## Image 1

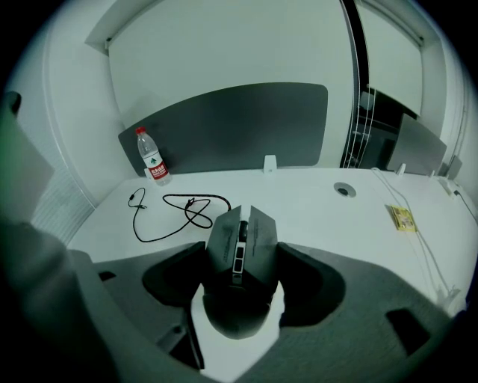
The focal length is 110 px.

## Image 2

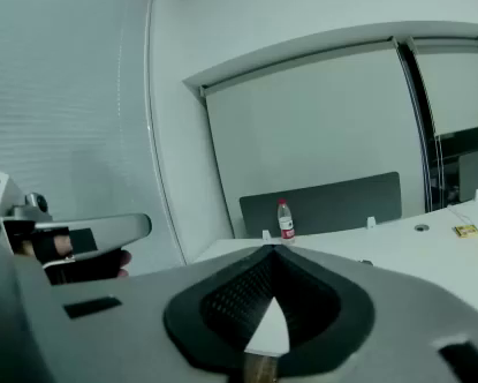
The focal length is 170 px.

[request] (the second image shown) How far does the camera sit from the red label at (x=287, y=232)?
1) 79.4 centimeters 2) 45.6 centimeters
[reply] 1
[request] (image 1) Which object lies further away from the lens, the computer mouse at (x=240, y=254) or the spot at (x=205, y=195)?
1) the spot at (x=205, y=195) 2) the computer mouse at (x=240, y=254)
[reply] 1
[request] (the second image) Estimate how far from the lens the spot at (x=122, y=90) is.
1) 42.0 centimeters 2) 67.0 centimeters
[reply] 2
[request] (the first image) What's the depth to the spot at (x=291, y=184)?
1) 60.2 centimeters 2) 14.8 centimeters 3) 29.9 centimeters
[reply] 3
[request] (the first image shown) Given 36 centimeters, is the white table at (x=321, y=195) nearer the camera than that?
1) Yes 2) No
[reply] 1
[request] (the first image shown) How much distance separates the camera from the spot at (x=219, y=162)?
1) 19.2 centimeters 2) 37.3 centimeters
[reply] 2
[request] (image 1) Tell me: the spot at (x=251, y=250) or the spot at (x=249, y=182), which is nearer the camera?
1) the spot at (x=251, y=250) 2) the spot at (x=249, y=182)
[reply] 1
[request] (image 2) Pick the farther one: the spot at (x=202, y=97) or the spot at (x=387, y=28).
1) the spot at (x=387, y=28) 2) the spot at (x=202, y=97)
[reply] 2
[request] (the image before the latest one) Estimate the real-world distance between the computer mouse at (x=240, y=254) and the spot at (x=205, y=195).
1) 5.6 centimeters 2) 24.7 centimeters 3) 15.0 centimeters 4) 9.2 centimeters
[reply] 2
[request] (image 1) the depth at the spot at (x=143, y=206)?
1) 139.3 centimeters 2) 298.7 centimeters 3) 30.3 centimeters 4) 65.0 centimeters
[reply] 3
